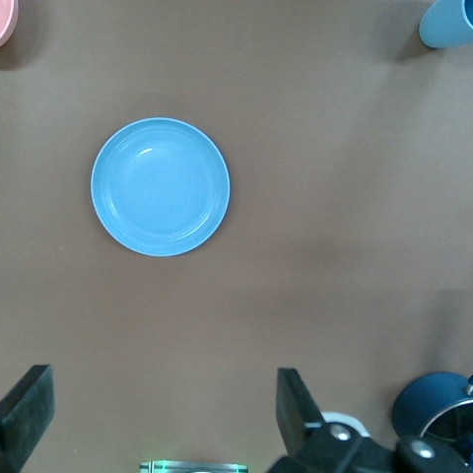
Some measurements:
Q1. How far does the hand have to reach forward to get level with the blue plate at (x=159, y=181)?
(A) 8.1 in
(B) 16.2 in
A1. B

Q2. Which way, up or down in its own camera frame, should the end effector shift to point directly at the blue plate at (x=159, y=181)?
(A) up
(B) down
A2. A

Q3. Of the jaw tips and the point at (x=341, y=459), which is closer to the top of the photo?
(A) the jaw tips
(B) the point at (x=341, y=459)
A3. A

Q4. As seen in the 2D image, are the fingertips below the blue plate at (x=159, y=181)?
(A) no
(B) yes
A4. B

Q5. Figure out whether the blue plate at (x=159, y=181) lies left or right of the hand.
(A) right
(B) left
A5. B

